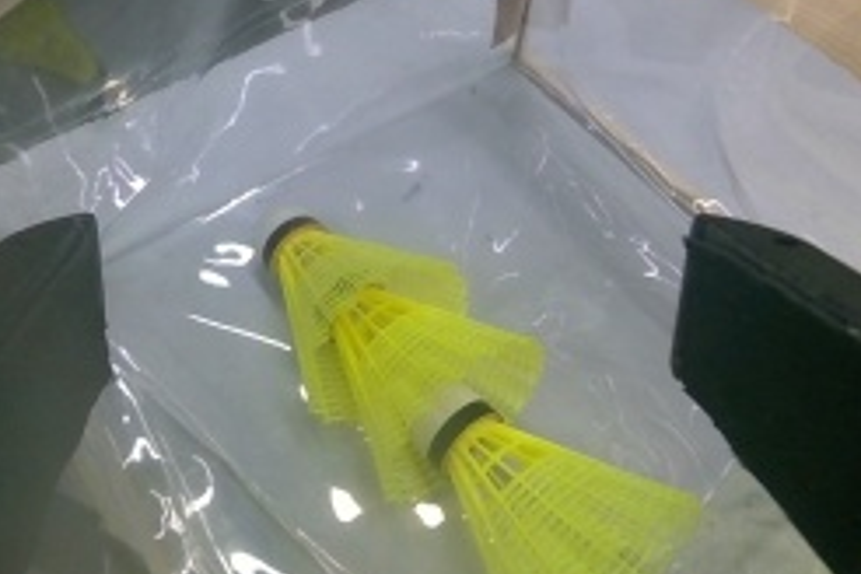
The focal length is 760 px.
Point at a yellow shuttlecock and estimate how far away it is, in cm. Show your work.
Position in the image: (418, 351)
Endpoints: (388, 499), (449, 313)
Apparent size = √((449 - 388)² + (499 - 313)²) = 196 px
Real size ≈ 6.3 cm
Depth = focal length · real size / apparent size = 760 · 6.3 / 196 = 24.4 cm
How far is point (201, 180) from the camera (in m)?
0.33
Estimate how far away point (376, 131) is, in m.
0.34
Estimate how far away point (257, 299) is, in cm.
29.2
